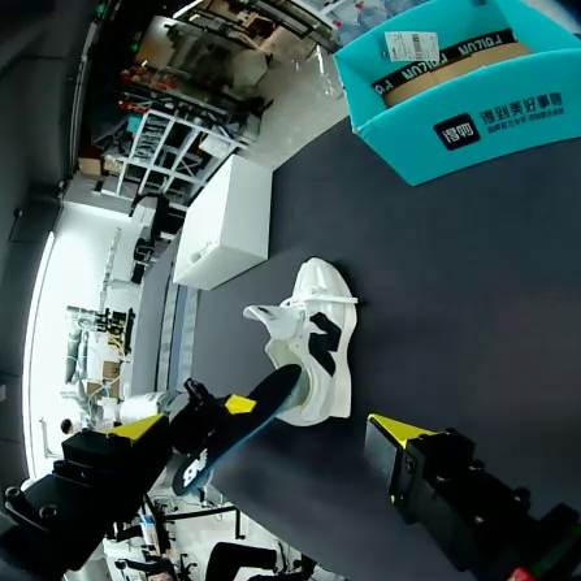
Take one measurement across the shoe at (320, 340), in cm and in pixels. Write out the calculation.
Physical size ≈ 14.3 cm
Edge pixels: (270, 357), (354, 329)
Apparent size = √((354 - 270)² + (357 - 329)²) = 89 px
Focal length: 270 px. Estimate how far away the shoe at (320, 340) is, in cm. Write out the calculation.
Distance from the camera = focal length · physical size / apparent size = 270 · 14.3 / 89 = 43.4 cm
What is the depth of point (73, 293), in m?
3.702
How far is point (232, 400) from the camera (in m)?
0.386
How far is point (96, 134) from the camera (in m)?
2.383
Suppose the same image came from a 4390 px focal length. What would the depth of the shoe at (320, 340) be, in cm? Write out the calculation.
Distance from the camera = focal length · physical size / apparent size = 4390 · 14.3 / 89 = 705.4 cm
